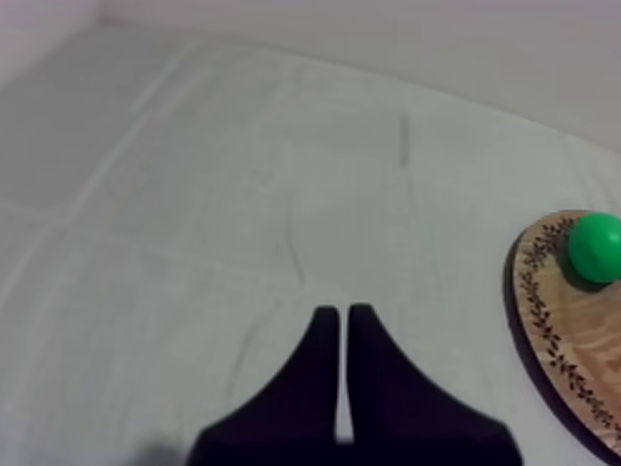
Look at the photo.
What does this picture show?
A dark gripper points over a pale, creased surface, with a green ball-like object resting on a round wooden board with a dark leafy border at the right edge.

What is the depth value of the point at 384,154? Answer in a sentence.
The depth of the point at 384,154 is 19.5 in.

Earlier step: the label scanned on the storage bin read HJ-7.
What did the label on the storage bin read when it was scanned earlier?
The storage bin's label read HJ-7.

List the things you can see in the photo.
A dark two-fingered gripper, a round green object, a patterned wooden board and a whitish surface are in view.

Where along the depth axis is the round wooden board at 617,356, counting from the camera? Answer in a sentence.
The range from the camera to the round wooden board at 617,356 is 13.4 in.

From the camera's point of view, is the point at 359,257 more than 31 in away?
Nope.

